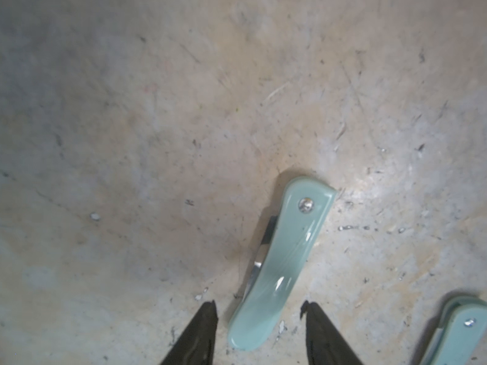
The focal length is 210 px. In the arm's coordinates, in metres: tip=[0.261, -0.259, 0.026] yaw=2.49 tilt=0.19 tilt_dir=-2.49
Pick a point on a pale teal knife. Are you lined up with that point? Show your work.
Pale teal knife: at (284, 261)
Spot straight below the gripper: (252, 289)
Offset right in the picture ≈ 0.016 m
Offset up in the picture ≈ 0.016 m
Picture right, in the arm's axes = (cos(yaw), sin(yaw)) = (cos(2.49), sin(2.49)) = (-0.795, 0.606)
Picture up, in the arm's axes = (-sin(yaw), cos(yaw)) = (-0.606, -0.795)
Move = offset right × picture right + offset up × picture up = 0.016 × (-0.795, 0.606) + 0.016 × (-0.606, -0.795) = (-0.022, -0.003) m
Target = tip + move = (0.261, -0.259) + (-0.022, -0.003) = (0.239, -0.262) m
Distance to move = √((-0.022)² + (-0.003)²) = 0.022 m
Lined up (within 0.02 m)? 0.022 ≥ 0.02, so no
